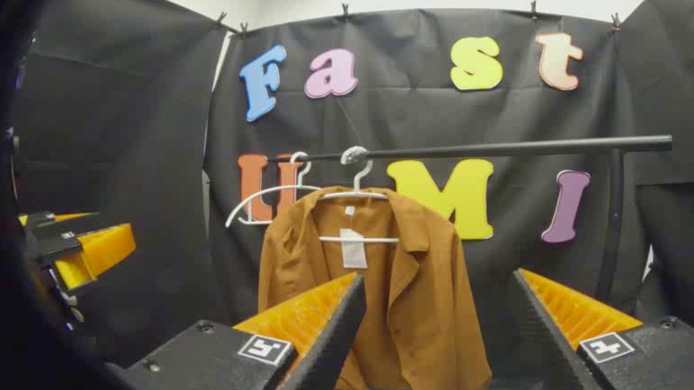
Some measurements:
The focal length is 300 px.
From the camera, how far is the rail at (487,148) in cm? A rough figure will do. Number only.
33
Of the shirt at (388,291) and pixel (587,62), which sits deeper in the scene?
pixel (587,62)
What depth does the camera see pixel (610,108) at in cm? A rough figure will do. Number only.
74
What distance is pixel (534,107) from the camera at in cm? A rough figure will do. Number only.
85
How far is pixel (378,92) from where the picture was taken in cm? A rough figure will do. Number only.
106
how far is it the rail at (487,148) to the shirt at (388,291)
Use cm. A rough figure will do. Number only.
39
